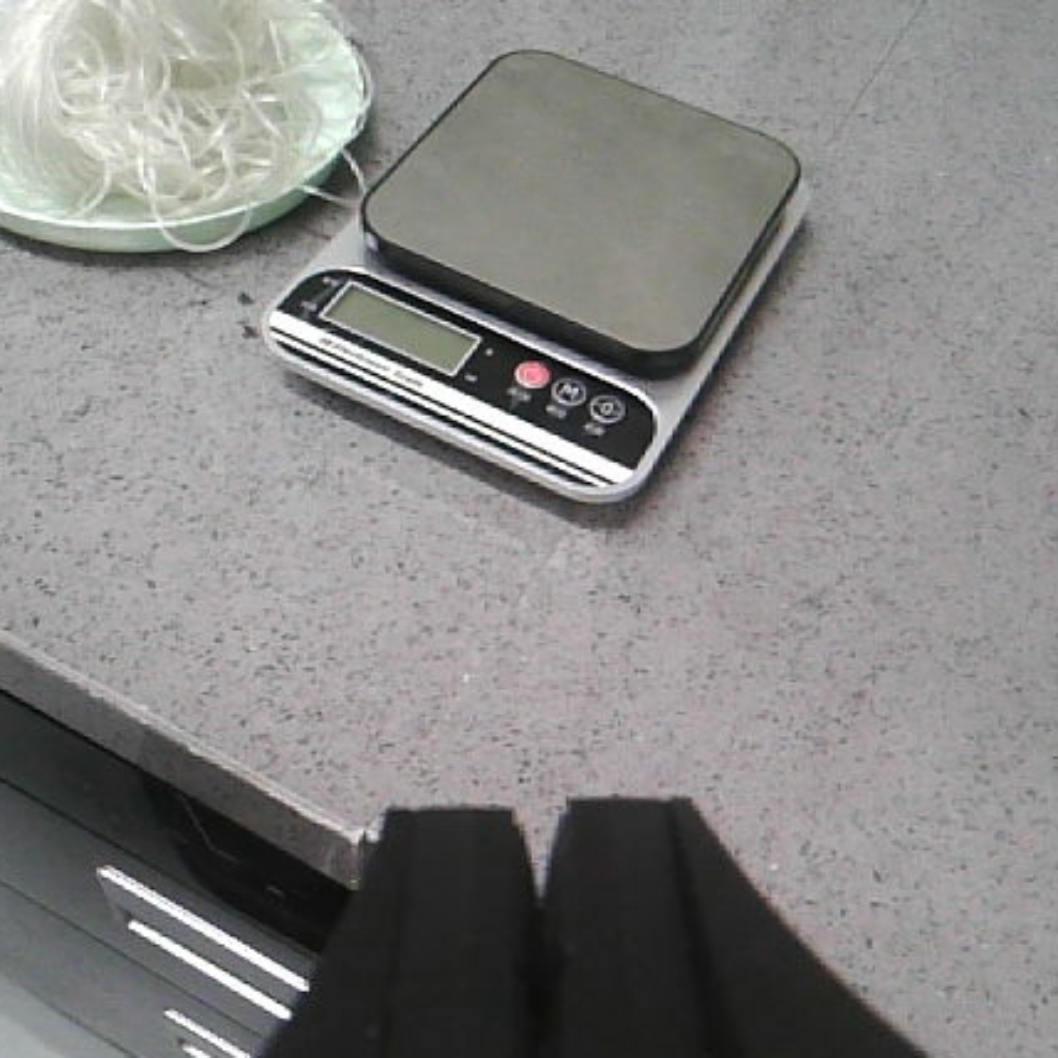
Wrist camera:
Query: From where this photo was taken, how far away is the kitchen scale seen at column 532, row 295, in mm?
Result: 433 mm
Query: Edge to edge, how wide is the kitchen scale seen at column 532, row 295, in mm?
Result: 143 mm
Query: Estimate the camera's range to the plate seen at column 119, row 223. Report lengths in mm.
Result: 461 mm
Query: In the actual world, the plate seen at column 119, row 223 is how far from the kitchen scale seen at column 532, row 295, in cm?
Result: 16.1 cm
